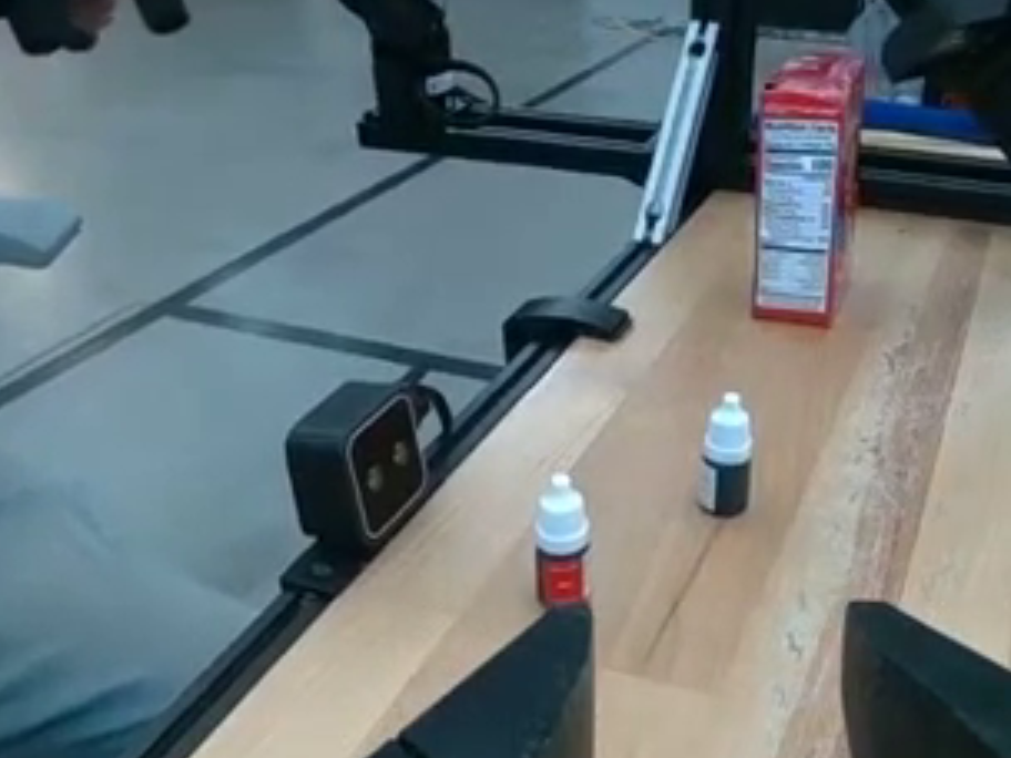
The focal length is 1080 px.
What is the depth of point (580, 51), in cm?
421.2
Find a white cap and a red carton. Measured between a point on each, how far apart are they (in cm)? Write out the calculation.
White cap: pixel (563, 523), depth ≈ 35.6 cm
Red carton: pixel (816, 88), depth ≈ 50.0 cm
Offset in the image plane ≈ 22.5 cm
Depth offset = 50.0 − 35.6 = 14.4 cm
Distance = √(offset in the image plane² + depth offset²) = √(22.5² + 14.4²) = 26.7 cm
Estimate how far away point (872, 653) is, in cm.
9.4
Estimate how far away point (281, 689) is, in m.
0.340
